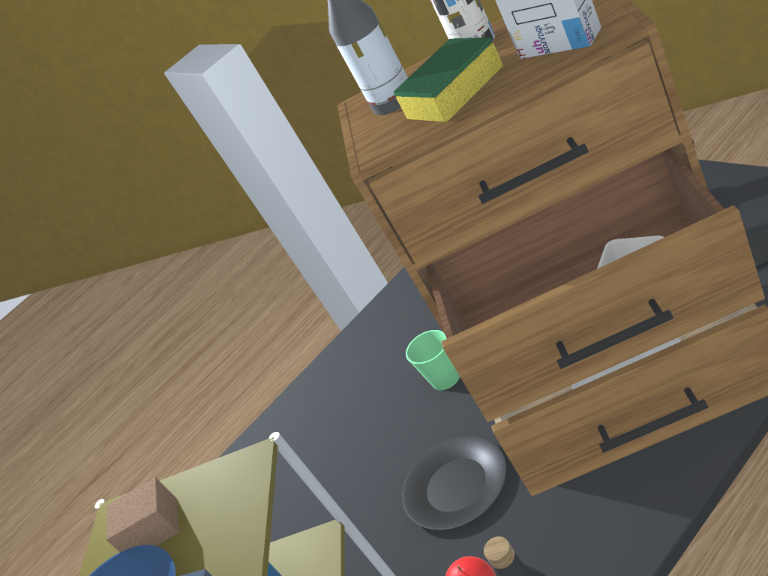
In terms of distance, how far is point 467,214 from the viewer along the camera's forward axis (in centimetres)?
103.8

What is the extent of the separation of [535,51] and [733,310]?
0.36 metres

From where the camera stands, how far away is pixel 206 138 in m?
4.13

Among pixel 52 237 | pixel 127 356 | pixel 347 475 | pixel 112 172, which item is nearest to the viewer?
pixel 347 475

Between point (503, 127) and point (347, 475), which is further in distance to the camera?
point (347, 475)

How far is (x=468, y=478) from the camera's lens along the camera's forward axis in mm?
1377

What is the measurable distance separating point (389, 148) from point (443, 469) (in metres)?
0.61

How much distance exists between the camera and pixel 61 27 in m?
3.88

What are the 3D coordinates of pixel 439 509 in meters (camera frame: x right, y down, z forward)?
(0.085, 0.338, 1.358)

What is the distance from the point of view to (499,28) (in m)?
1.12

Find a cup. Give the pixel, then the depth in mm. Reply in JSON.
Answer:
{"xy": [436, 367], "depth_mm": 1512}

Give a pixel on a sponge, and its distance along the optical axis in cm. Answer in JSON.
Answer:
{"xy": [448, 79], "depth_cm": 98.5}

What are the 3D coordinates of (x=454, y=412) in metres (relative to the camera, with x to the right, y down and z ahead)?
(0.119, 0.211, 1.504)

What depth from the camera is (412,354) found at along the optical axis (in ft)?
5.11

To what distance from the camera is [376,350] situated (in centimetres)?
172.8

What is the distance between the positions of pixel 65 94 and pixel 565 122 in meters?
3.64

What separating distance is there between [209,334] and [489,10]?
1808mm

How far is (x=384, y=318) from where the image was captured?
1793 mm

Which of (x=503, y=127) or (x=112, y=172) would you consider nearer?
(x=503, y=127)
